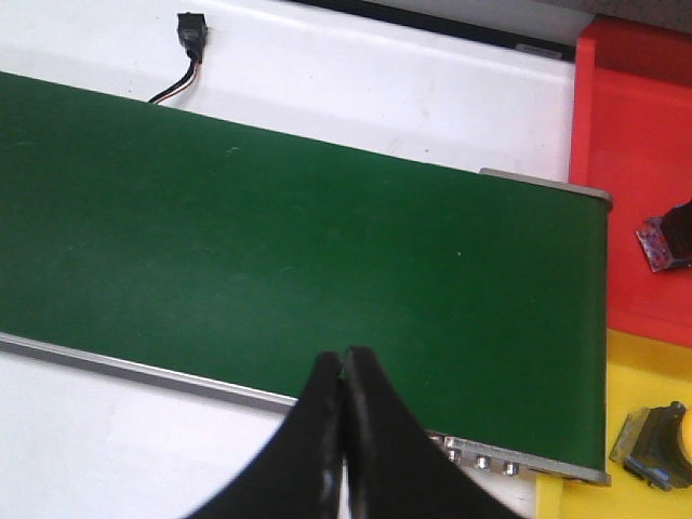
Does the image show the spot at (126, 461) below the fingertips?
yes
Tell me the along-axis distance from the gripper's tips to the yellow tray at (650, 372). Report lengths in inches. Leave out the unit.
7.6
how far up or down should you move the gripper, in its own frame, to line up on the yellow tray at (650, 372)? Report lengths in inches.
down by 4.8
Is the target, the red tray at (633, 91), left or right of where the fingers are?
right
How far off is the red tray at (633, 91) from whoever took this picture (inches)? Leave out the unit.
17.0
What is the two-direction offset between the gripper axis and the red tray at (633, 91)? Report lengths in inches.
right by 9.0 / up by 1.4
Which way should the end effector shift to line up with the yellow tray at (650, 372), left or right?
right
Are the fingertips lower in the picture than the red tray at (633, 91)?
yes
